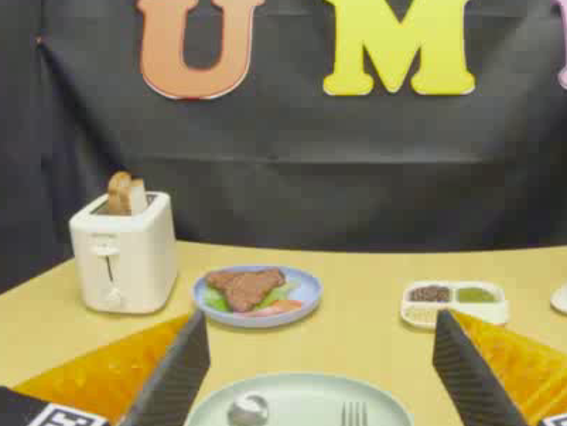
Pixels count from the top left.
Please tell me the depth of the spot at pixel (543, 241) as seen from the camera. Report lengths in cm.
Approximately 100.9 cm.
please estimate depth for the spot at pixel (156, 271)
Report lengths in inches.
24.8 in.
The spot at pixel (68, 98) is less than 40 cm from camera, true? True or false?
False.
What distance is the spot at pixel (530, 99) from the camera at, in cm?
The camera is 91.6 cm from the spot at pixel (530, 99).
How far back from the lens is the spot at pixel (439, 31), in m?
It's 0.921 m away.
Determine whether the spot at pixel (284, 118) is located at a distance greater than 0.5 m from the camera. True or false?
True.
